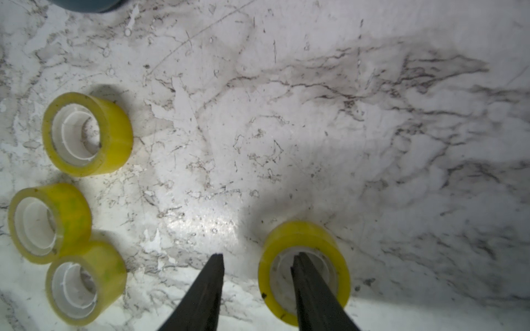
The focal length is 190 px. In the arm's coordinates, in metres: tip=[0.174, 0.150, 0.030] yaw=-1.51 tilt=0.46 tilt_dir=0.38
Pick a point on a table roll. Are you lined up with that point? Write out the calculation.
Table roll: pixel (304, 232)
Going straight down, the gripper lands at: (260, 267)
Error right in the picture ≈ 0.022 m
Error up in the picture ≈ 0.018 m
Picture right, in the arm's axes = (cos(yaw), sin(yaw)) = (cos(-1.51), sin(-1.51)) = (0.061, -0.998)
Picture up, in the arm's axes = (-sin(yaw), cos(yaw)) = (0.998, 0.061)
Move = error right × picture right + error up × picture up = 0.022 × (0.061, -0.998) + 0.018 × (0.998, 0.061) = (0.019, -0.021) m
New position = tip + move = (0.174, 0.150) + (0.019, -0.021) = (0.193, 0.129) m
Distance to move = √(0.019² + (-0.021)²) = 0.028 m
Lined up (within 0.02 m)? 0.028 ≥ 0.02, so no
